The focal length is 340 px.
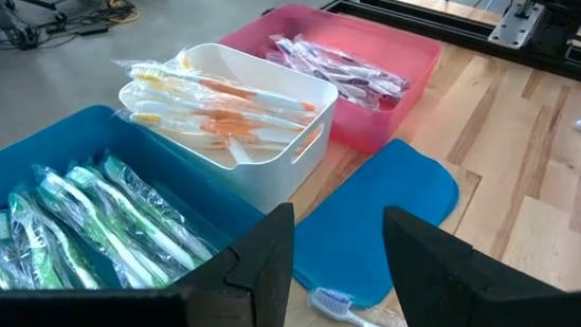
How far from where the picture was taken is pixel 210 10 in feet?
9.041

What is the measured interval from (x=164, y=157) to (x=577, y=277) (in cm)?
37.8

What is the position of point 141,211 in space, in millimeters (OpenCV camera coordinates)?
(-135, 43, 317)

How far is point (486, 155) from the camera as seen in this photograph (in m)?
0.386

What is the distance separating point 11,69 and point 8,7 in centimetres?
81.1

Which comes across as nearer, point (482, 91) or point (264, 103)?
point (264, 103)

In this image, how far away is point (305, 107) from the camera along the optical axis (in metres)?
0.358

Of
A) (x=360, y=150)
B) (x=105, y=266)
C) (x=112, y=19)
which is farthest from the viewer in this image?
(x=112, y=19)

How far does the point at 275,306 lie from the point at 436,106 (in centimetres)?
43.6

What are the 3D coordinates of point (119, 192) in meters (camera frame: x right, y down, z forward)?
(-0.159, 0.027, 0.326)

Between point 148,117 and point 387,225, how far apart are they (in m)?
0.289

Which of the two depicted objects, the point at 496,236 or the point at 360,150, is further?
the point at 360,150

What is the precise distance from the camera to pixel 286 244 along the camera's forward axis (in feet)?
0.289

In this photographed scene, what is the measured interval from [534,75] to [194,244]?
1.749ft

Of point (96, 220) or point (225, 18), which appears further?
point (225, 18)

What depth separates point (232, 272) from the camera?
6.5 cm

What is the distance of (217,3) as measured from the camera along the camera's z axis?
9.304 feet

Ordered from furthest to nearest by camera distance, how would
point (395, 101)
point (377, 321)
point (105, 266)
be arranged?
point (395, 101)
point (105, 266)
point (377, 321)

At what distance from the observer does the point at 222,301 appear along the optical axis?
0.151 ft

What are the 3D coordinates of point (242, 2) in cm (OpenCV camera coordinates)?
(-39.3, -133.7, 284.4)

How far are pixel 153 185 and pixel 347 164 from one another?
8.09 inches

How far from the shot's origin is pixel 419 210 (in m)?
0.334

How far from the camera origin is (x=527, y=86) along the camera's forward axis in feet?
1.563
